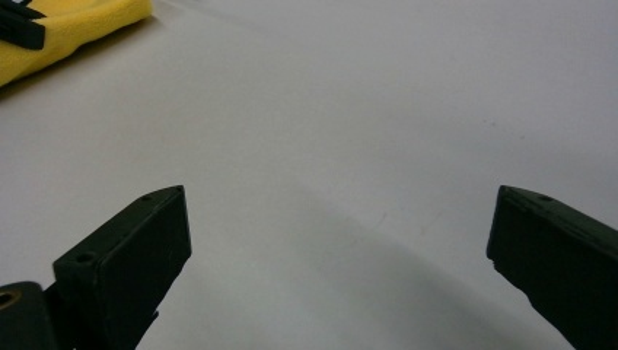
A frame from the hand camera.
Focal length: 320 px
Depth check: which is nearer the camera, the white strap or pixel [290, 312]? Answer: White strap not found
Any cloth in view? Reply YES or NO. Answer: YES
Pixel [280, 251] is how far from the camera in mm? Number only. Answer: 151
